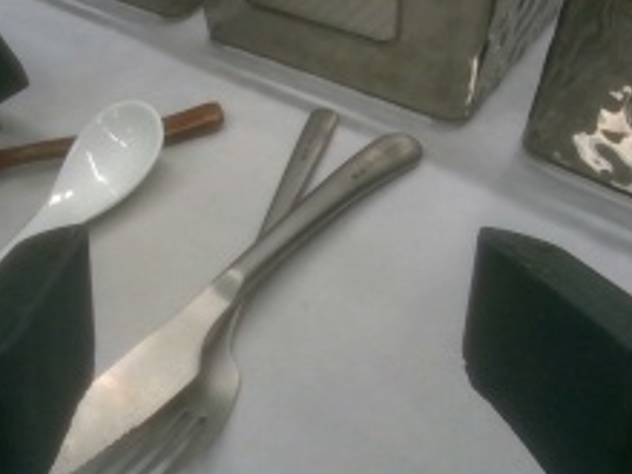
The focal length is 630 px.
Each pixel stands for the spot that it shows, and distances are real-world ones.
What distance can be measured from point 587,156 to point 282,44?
5.69 inches

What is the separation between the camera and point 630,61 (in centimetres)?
21.8

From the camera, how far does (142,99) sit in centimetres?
30.5

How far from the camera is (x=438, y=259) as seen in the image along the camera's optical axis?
23.8 cm

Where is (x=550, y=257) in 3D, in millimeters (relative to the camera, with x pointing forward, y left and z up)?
(91, -32, -3)

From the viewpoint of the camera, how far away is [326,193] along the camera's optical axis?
0.25 m

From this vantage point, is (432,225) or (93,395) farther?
(432,225)

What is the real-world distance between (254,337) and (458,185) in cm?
10.6

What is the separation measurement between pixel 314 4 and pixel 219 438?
0.20 meters

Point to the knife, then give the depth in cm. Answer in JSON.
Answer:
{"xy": [248, 280], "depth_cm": 22.0}

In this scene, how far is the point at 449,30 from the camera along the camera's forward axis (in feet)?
0.82

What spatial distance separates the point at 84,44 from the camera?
339mm

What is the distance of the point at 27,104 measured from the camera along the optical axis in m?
0.30

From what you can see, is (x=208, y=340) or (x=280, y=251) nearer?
(x=208, y=340)

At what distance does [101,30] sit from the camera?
0.35m

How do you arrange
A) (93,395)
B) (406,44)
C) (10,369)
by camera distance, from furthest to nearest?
(406,44) > (93,395) > (10,369)

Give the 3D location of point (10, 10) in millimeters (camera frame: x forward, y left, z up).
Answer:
(368, 193, 144)

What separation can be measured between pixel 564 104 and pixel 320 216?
0.323 ft
